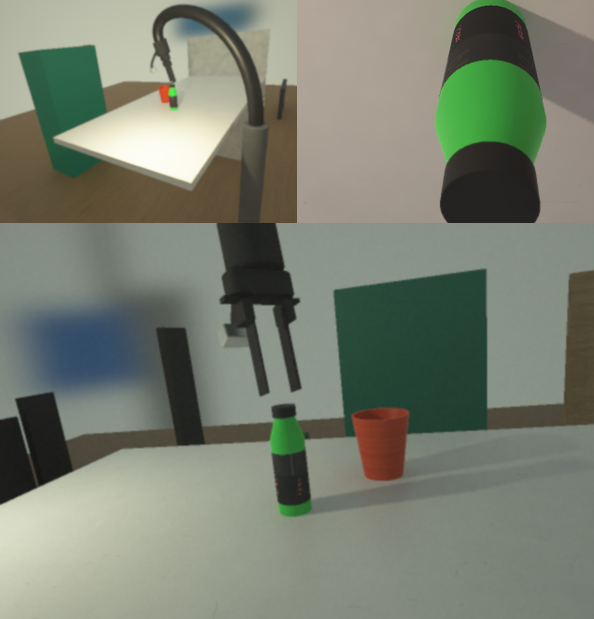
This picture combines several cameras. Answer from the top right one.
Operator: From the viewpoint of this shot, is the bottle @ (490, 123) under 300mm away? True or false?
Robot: true
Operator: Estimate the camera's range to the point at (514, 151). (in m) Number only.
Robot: 0.115
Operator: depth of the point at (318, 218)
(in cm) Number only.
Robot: 34.1
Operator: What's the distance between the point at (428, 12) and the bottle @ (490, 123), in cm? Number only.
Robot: 12.2
